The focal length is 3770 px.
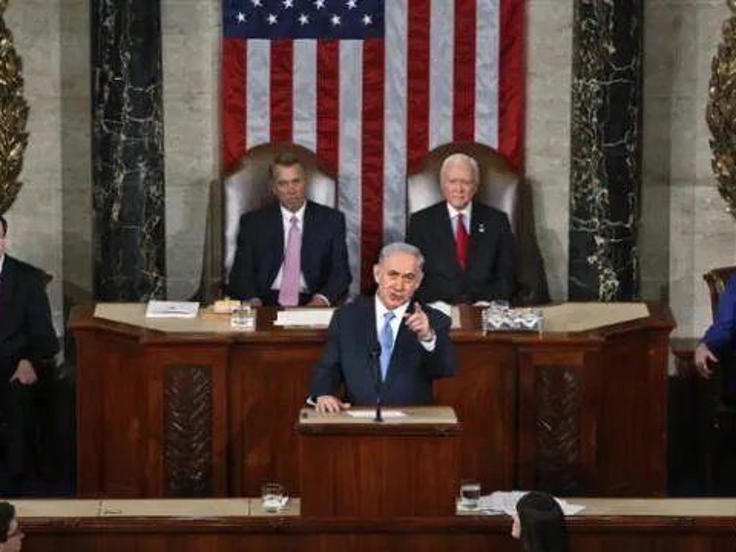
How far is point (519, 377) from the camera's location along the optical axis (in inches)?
716

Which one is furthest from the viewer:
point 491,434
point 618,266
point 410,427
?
point 618,266

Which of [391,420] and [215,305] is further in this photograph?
[215,305]

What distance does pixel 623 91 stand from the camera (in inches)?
895

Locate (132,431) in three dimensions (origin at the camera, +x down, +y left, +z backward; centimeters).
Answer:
(77, 116, -1863)

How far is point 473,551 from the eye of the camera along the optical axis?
1417 centimetres

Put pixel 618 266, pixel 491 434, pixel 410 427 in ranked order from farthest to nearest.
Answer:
pixel 618 266 > pixel 491 434 > pixel 410 427

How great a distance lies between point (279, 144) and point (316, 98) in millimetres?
826

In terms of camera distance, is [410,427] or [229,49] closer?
[410,427]

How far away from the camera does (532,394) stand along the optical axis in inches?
715

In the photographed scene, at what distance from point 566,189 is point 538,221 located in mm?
271

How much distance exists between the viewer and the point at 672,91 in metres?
23.6

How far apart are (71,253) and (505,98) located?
289 cm

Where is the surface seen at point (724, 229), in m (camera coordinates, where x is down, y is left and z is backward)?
(-0.29, -2.25, -23.73)

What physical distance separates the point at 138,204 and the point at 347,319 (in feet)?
21.7

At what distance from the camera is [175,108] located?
77.7ft

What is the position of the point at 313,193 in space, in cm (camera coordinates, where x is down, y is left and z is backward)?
(-50, 33, -2281)

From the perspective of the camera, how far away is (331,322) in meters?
16.4

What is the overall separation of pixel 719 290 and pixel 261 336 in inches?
175

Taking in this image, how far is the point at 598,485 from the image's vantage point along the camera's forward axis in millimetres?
18529

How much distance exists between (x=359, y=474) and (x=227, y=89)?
973cm

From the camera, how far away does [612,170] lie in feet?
74.9

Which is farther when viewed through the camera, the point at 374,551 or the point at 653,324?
the point at 653,324
